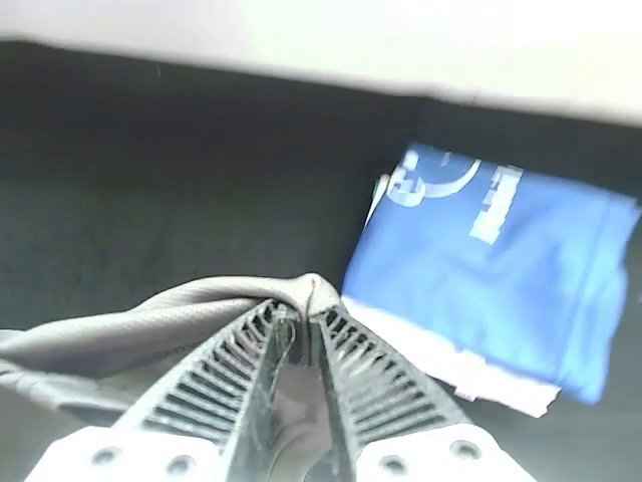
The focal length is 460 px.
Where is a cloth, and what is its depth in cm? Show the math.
Position in the image: (494, 258)
Edges: (358, 244), (622, 307)
Size in pixels = sqrt((622 - 358)^2 + (307 - 244)^2) = 271 px
Physical size: about 20.1 cm
Depth = focal length * physical size / size in pixels = 460 * 20.1 / 271 = 34.1 cm
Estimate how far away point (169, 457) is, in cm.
7.3
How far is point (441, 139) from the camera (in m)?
0.479
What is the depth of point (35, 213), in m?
0.419
